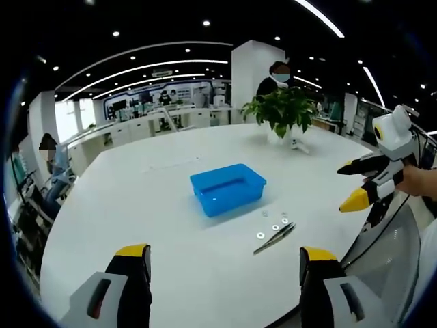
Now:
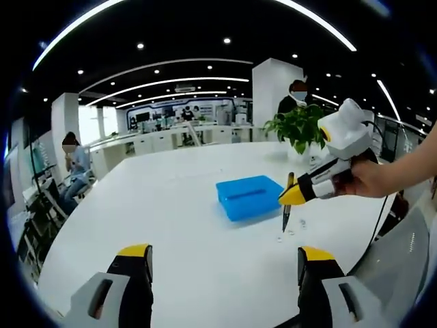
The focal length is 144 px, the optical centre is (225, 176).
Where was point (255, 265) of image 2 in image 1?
[236, 264]
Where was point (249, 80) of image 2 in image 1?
[228, 62]
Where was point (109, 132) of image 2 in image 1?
[87, 125]
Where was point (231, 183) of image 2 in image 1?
[206, 174]
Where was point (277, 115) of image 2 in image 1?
[256, 97]
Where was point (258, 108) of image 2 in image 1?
[237, 89]
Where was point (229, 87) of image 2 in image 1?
[207, 69]
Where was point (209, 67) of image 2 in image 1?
[187, 50]
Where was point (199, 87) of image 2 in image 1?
[177, 71]
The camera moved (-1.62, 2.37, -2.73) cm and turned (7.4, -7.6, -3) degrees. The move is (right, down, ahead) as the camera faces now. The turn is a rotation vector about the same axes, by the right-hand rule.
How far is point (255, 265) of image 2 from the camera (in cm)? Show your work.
Same point in image 1: (236, 264)
Lens distortion: too large to triangulate
Depth by eye ≈ 22.5 cm
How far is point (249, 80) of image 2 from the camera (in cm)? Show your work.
Same point in image 1: (228, 62)
Lens distortion: too large to triangulate
Depth by eye ≈ 439.6 cm
